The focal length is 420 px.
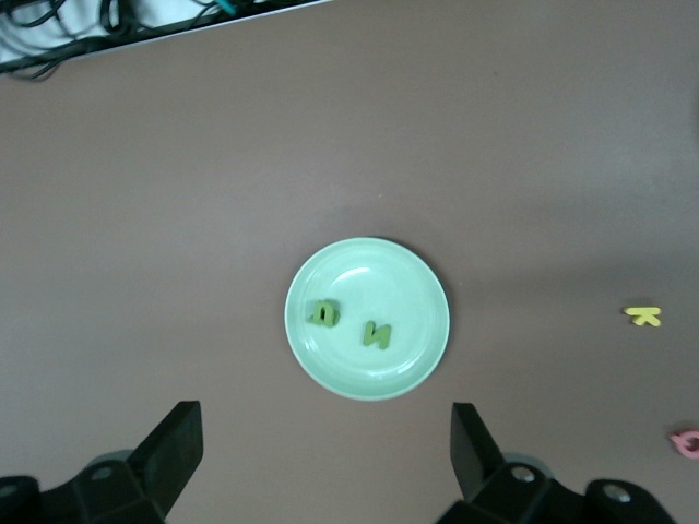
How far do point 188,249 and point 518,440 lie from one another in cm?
48.8

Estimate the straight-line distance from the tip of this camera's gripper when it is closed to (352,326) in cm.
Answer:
37.0

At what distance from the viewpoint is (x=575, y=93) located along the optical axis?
1.516 feet

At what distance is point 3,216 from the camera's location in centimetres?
60.7

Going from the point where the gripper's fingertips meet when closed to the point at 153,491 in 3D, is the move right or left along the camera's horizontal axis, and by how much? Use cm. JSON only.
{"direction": "left", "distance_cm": 4.4}

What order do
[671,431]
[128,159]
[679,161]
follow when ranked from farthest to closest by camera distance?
[128,159] > [671,431] > [679,161]

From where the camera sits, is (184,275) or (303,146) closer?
(303,146)

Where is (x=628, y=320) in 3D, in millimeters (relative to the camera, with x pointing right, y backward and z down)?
(316, -481, 62)

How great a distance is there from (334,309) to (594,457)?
0.361m

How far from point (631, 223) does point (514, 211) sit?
126 mm

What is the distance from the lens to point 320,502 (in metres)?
0.576

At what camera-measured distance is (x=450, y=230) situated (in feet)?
1.650

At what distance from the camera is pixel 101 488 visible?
0.098 m

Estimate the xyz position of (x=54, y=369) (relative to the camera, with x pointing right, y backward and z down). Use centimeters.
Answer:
(-44.5, -62.5, 15.3)

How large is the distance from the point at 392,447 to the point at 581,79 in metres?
0.491

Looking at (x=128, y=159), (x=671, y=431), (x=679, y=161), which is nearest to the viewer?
(x=679, y=161)

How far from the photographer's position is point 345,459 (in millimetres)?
562

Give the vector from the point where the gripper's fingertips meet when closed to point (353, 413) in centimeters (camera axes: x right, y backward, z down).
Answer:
(1.1, -38.8, 12.9)

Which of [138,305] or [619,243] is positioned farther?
[138,305]

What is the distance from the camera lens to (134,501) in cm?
8.9

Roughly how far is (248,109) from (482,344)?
1.342 ft

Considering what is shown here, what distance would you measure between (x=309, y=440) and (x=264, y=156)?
1.239 feet

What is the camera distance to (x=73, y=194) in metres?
0.584

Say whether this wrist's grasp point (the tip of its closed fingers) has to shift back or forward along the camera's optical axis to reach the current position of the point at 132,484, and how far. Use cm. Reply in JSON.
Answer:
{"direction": "back", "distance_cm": 6.5}

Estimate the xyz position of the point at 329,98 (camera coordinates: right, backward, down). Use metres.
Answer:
(-0.029, -0.509, -0.202)

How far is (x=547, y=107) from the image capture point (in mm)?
468

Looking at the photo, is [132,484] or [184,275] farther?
[184,275]
